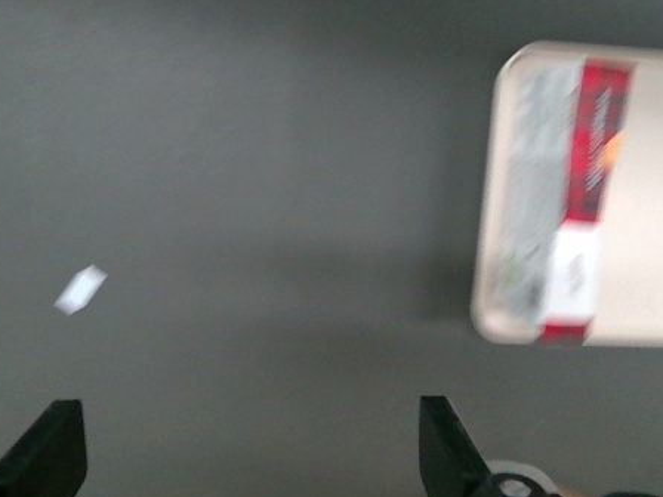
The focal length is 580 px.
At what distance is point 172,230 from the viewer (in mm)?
494

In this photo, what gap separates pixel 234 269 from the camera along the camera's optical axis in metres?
0.509

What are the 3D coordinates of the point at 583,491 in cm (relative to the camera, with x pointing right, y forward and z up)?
(25.2, 60.7, -24.4)

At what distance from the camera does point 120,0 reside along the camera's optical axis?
451 mm

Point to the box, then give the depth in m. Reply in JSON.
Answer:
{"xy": [582, 195], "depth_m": 0.479}

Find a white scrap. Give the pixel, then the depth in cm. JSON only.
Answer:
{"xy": [80, 290], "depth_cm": 49.1}

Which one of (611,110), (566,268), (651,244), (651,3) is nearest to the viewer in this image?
(611,110)

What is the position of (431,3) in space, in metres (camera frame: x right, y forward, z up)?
(0.086, 0.492, 0.212)

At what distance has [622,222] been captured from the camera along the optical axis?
21.96 inches

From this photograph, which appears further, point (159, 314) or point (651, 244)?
point (651, 244)

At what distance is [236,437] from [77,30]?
386mm

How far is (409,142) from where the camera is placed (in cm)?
51.3

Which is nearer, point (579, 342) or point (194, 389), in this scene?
point (194, 389)

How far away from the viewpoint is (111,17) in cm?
45.3

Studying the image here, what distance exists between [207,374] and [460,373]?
239 mm

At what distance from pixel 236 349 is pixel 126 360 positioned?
3.88 inches

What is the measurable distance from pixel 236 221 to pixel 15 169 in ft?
0.628

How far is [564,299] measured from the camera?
0.490 meters

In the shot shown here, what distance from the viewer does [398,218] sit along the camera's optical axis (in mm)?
525
